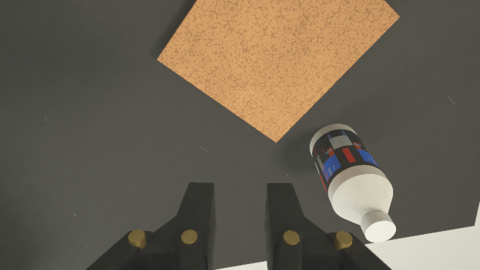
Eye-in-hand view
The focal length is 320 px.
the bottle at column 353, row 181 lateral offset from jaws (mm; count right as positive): 119
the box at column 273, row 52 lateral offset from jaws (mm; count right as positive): 35
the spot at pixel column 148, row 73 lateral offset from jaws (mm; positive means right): -115
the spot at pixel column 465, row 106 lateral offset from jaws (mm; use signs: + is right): 301
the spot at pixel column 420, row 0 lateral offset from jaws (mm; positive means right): 201
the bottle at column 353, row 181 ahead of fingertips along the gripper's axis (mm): 172
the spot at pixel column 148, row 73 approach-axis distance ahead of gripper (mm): 283
